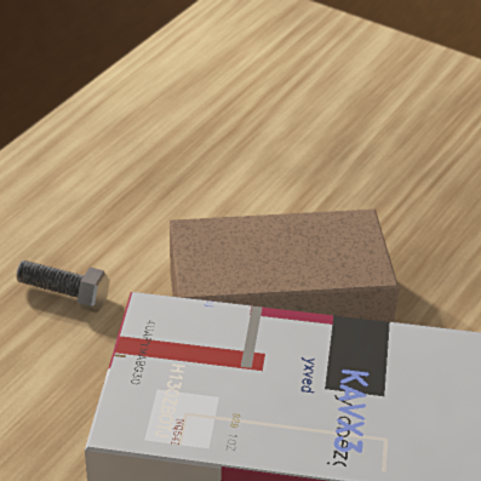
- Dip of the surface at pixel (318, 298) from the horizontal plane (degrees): 88
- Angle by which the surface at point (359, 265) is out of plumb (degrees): 90
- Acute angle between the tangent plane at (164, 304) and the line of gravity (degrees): 90
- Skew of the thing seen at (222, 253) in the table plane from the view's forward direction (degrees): 82
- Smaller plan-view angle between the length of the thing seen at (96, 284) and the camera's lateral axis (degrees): 19
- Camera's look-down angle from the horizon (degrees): 41
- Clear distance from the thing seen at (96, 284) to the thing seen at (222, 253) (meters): 0.020
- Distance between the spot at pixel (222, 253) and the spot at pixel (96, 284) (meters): 0.042
